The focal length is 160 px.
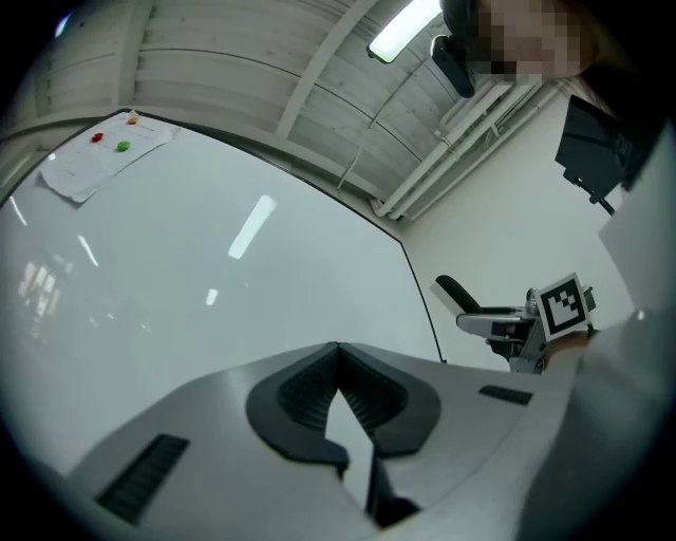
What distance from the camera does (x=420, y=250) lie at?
5.456ft

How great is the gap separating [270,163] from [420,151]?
180.0 cm

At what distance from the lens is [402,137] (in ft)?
4.25

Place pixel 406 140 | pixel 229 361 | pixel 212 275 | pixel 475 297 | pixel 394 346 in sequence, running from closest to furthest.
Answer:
pixel 229 361, pixel 212 275, pixel 394 346, pixel 475 297, pixel 406 140

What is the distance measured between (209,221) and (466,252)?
1741mm

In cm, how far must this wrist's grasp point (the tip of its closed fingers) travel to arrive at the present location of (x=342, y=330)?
18.1

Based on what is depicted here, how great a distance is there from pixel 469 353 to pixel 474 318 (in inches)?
53.81

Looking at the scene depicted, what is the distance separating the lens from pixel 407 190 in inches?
55.52

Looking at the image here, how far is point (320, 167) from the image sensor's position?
146.1 cm

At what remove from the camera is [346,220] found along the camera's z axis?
0.51 metres

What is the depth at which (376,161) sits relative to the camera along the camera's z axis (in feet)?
4.93

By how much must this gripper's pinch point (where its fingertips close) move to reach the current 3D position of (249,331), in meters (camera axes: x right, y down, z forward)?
(-0.120, 0.027, 0.071)

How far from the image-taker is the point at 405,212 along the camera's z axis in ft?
5.79

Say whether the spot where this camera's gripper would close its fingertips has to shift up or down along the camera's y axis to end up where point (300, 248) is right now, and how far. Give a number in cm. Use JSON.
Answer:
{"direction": "up", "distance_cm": 9.2}

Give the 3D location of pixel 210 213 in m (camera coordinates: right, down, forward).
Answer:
(-0.207, -0.088, 0.212)

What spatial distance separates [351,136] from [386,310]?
162.1cm

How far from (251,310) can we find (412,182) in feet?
5.46

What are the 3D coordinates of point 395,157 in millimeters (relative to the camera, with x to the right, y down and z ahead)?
(626, -1204, 1483)

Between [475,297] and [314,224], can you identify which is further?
[475,297]

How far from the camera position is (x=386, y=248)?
2.013 ft

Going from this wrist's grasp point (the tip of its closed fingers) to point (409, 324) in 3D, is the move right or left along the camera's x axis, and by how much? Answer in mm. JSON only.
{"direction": "right", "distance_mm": 210}

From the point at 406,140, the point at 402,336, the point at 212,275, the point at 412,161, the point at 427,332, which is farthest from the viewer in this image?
the point at 412,161

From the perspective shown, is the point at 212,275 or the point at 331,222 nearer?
the point at 212,275

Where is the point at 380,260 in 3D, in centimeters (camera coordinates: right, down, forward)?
(14.5, -2.6, 53.0)

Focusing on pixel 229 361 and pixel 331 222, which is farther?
pixel 331 222

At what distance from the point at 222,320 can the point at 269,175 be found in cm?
36.7

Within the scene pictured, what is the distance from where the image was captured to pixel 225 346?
0.15m
